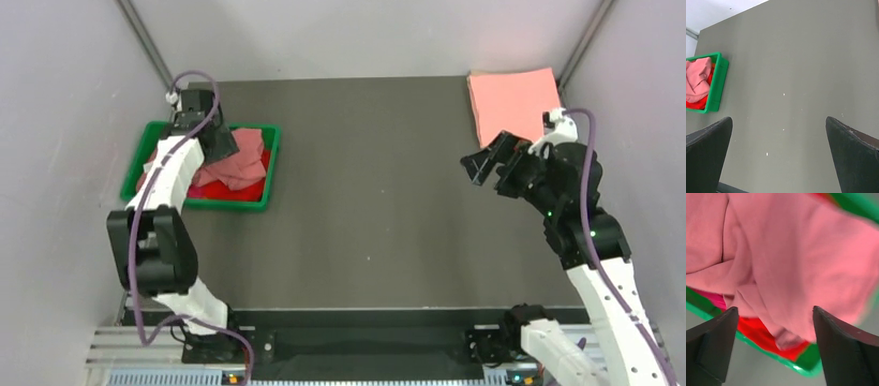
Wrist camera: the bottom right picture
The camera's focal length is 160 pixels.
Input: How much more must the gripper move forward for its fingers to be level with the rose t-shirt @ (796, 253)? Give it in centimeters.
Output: Roughly 5.3 centimeters.
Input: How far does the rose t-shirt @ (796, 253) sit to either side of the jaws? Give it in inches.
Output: 0.9 inches to the right or so.
